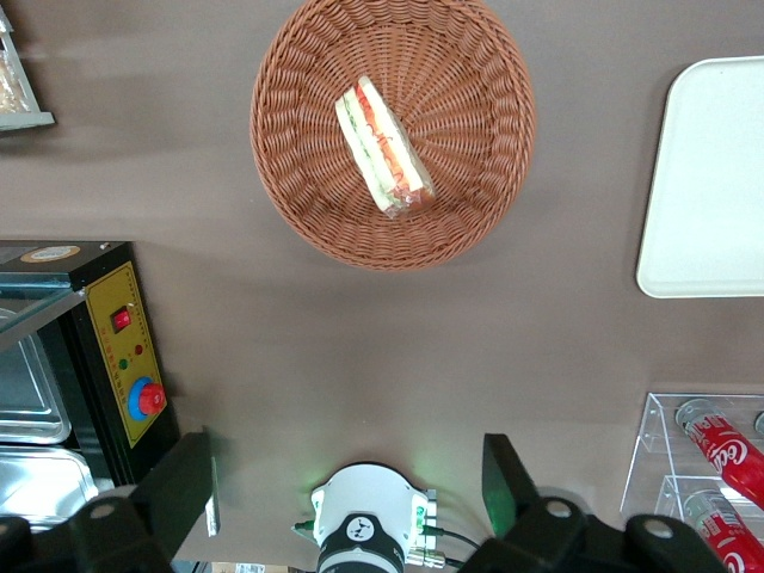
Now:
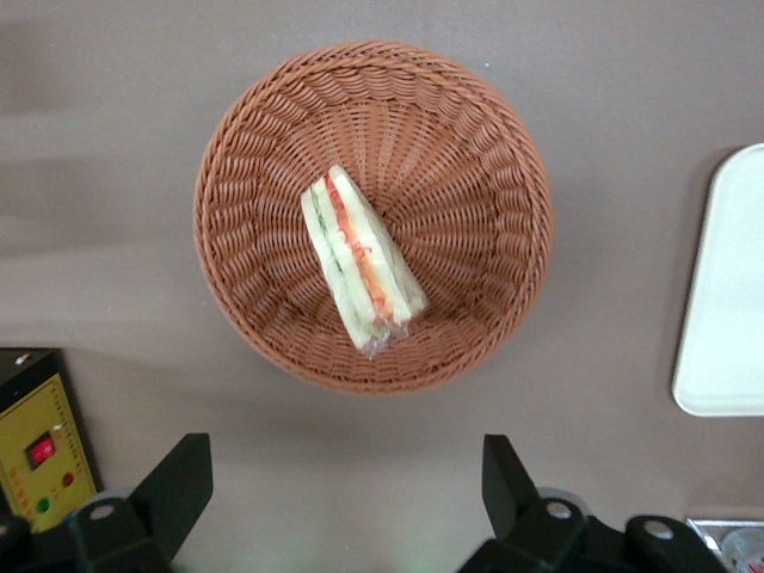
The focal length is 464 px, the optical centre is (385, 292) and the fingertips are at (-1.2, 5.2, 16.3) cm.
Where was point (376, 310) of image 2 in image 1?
[396, 181]
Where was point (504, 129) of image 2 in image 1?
[498, 42]
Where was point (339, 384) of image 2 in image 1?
[362, 261]
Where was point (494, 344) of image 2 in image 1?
[488, 227]
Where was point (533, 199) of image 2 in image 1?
[520, 102]
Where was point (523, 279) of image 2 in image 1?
[512, 171]
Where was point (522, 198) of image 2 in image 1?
[512, 103]
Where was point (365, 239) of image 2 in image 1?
[388, 131]
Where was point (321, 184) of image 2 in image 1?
[352, 92]
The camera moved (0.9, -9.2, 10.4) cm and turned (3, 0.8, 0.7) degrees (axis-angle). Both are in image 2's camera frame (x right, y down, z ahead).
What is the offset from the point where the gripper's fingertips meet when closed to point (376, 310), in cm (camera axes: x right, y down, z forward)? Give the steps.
Match in image 1: (396, 181)
Lens distortion: small
Without the rotation = (396, 181) rotated by (-3, -0.8, -0.7) degrees = (388, 206)
Disparity in y = 206 - 310 = -104 px
Pixels from centre = 206 - 292 = -86 px
Depth = (focal length · move down - pixels from centre · move ahead) / disparity = (464 · (-9.2) - (-86) · 10.4) / (-104) = (-4268.8 - (-894.4)) / (-104) = -3374.4 / (-104) = 32.4 cm
Right of the camera = (x - centre x) · depth / focal length = (376 - 385) · 32.4 / 464 = -0.6 cm
Down from the camera = (y - centre y) · depth / focal length = (310 - 292) · 32.4 / 464 = 1.3 cm
From the fingertips = (right, down, depth) - fingertips = (-0.6, 1.3, 32.4) - (-1.2, 5.2, 16.3) = (0.6, -3.9, 16.1) cm
Between the fingers? no
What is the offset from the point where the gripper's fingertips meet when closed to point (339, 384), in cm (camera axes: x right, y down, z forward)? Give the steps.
Match in image 1: (362, 261)
Lens distortion: small
Without the rotation = (362, 261) rotated by (-3, -0.8, -0.7) degrees = (355, 286)
Disparity in y = 286 - 384 = -98 px
Pixels from centre = 286 - 292 = -6 px
Depth = (focal length · move down - pixels from centre · move ahead) / disparity = (464 · (-9.2) - (-6) · 10.4) / (-98) = (-4268.8 - (-62.4)) / (-98) = -4206.4 / (-98) = 42.9 cm
Right of the camera = (x - centre x) · depth / focal length = (339 - 385) · 42.9 / 464 = -4.3 cm
Down from the camera = (y - centre y) · depth / focal length = (384 - 292) · 42.9 / 464 = 8.5 cm
From the fingertips = (right, down, depth) - fingertips = (-4.3, 8.5, 42.9) - (-1.2, 5.2, 16.3) = (-3.1, 3.3, 26.6) cm
Between the fingers? no
